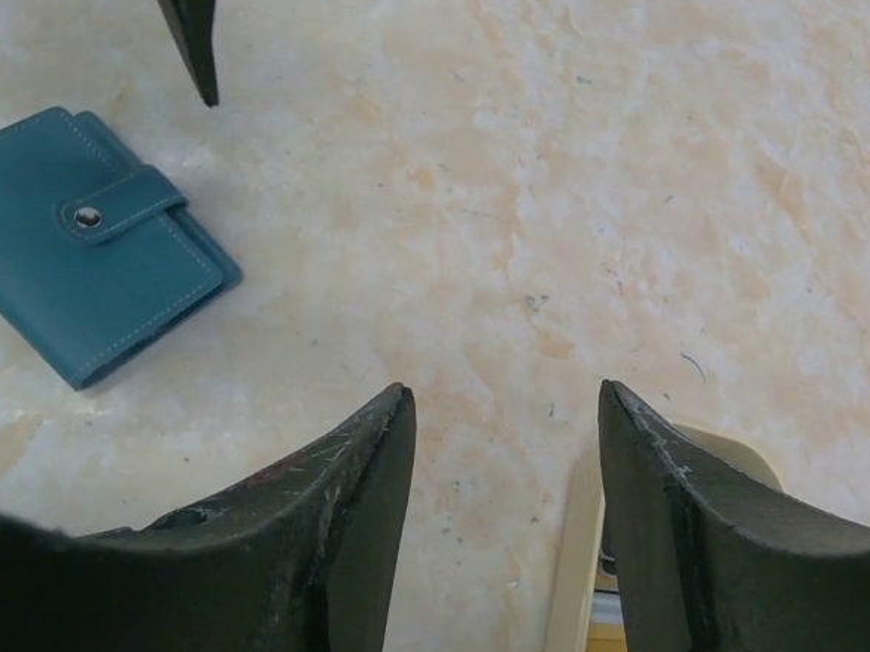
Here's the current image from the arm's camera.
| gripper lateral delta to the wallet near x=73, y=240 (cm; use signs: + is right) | -17.8 |
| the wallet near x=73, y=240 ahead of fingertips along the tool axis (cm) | 11.1 |
